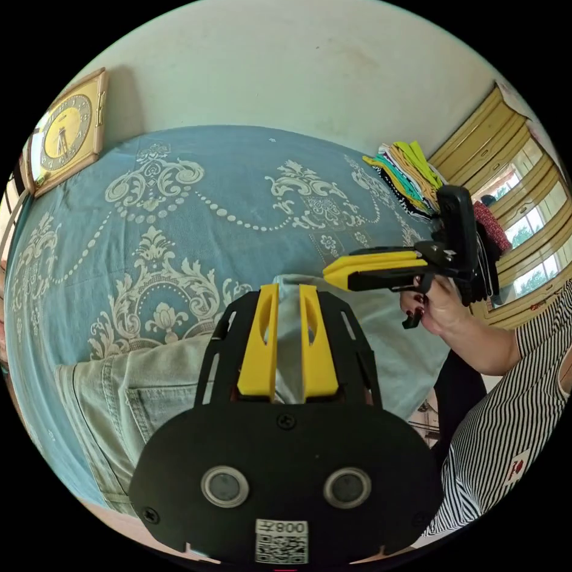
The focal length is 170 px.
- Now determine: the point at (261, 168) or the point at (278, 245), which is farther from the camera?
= point at (261, 168)
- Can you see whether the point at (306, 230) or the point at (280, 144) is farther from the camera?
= point at (280, 144)
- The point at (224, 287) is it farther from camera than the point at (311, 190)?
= No
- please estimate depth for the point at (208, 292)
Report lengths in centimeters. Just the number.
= 32.9
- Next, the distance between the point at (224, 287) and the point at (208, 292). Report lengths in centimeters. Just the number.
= 3.6
